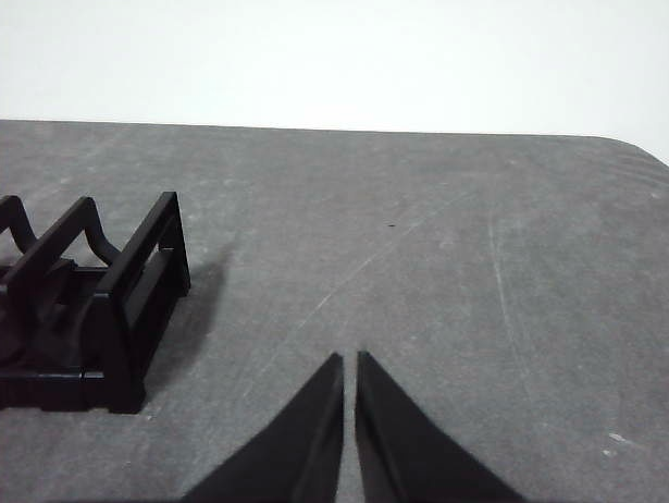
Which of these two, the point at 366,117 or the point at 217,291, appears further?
the point at 366,117

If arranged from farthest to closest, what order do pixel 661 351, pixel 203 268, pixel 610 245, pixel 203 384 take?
1. pixel 610 245
2. pixel 203 268
3. pixel 661 351
4. pixel 203 384

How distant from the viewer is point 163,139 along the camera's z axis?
2.131 feet

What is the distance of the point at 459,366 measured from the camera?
30.6 cm

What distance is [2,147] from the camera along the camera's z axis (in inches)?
23.77

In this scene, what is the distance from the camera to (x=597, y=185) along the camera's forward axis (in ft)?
1.86

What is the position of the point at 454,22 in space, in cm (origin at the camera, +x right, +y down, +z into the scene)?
(15.6, -29.8, 63.7)

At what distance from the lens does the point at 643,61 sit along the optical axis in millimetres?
658

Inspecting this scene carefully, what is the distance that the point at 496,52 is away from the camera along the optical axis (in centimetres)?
65.6

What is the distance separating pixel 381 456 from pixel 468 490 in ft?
0.06

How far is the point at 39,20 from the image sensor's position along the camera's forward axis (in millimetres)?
638

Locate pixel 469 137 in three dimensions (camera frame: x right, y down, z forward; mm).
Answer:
(196, -166, 709)

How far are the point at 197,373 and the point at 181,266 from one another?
88 millimetres

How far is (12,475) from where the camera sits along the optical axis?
235 millimetres

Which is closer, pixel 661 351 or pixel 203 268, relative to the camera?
pixel 661 351

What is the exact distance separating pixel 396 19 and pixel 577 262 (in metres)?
0.40

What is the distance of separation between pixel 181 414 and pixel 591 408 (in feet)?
0.76

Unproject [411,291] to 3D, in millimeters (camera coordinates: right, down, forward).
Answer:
(59, 31, 374)

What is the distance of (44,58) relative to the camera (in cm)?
66.3

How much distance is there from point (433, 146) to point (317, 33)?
214 millimetres

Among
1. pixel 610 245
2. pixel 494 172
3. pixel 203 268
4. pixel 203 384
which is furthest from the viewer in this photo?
pixel 494 172

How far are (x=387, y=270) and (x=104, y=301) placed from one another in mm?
223

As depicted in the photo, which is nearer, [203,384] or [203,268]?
[203,384]
